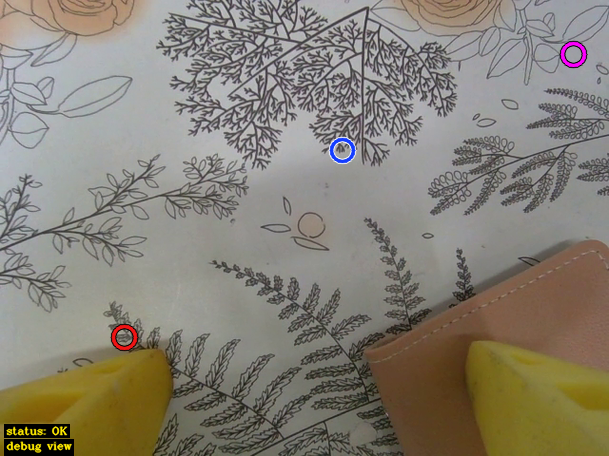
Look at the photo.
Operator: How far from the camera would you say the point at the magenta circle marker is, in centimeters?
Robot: ~11.7 cm
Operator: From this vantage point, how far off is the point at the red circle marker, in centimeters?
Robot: ~9.5 cm
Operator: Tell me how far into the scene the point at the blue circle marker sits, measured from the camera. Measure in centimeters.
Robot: ~10.6 cm
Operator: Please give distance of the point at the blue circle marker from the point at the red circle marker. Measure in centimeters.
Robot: ~7.7 cm
